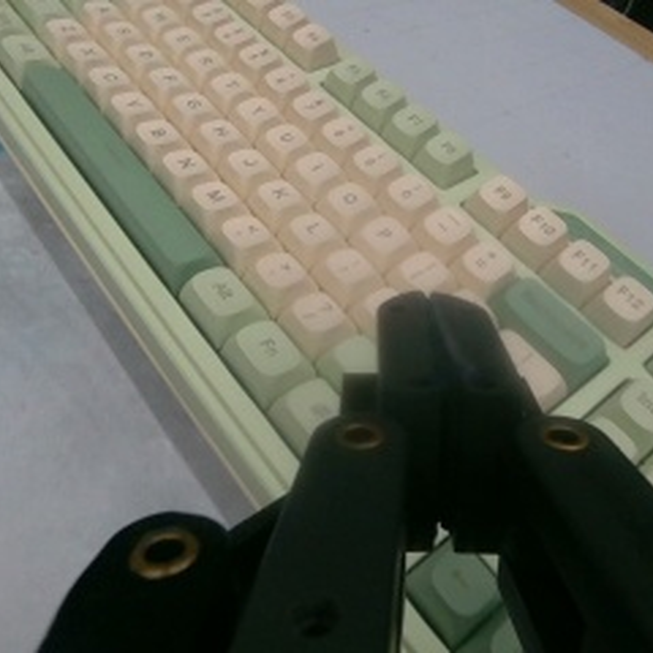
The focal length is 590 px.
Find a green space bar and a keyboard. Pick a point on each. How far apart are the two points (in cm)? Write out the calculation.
Green space bar: pixel (178, 251), depth ≈ 17.6 cm
Keyboard: pixel (268, 197), depth ≈ 19.6 cm
Gap in the image plane ≈ 3.1 cm
Depth gap = 19.6 - 17.6 = 2.0 cm
Straight-line distance = √(gap in the image plane² + depth gap²) = √(3.1² + 2.0²) = 3.7 cm
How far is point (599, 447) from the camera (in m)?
0.069
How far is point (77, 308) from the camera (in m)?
0.191
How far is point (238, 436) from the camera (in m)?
0.153
